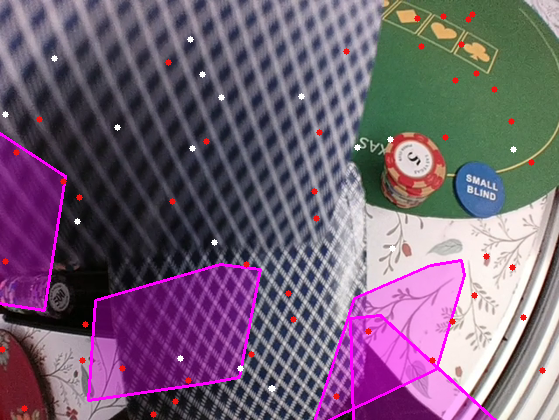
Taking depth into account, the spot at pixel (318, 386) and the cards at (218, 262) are 40 millimetres apart.
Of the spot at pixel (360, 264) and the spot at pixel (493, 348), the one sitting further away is the spot at pixel (493, 348).
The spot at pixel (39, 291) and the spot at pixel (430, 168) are 322 millimetres apart.
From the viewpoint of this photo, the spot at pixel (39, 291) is 196 millimetres away.
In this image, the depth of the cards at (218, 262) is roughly 55 millimetres.
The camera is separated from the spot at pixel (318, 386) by 63 millimetres.
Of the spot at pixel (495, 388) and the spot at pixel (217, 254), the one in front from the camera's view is the spot at pixel (217, 254).
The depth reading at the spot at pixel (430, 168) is 174 millimetres.
